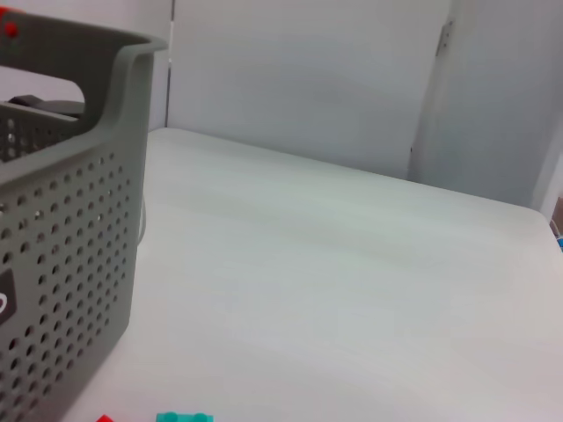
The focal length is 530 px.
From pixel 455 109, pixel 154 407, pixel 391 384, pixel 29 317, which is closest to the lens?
pixel 29 317

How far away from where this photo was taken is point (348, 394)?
1.136ft

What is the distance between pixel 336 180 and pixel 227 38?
27.5cm

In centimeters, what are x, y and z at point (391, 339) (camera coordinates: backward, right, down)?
(-41.2, 8.8, 9.6)

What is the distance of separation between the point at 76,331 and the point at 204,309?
142 millimetres

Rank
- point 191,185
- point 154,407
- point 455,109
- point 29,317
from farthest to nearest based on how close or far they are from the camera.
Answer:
point 455,109
point 191,185
point 154,407
point 29,317

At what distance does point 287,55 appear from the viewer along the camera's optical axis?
2.642ft

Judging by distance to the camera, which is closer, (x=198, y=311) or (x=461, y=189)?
(x=198, y=311)

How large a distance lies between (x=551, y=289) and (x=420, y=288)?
5.60 inches

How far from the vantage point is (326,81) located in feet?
2.657

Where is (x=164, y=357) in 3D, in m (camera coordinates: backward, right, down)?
(-0.354, -0.073, 0.094)

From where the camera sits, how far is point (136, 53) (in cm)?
26.3

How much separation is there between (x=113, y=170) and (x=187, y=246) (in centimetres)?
23.1

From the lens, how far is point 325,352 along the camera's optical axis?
0.384 m

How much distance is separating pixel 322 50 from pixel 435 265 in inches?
15.64

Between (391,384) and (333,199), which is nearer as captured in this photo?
(391,384)

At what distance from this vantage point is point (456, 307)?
18.63 inches

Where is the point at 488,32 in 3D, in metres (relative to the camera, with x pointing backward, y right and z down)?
(-0.761, 0.299, -0.257)

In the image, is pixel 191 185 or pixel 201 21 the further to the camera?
pixel 201 21

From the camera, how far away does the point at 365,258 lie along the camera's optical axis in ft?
1.766

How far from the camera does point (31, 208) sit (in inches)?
8.52

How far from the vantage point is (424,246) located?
58.6 cm

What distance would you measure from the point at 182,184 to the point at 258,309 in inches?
10.81
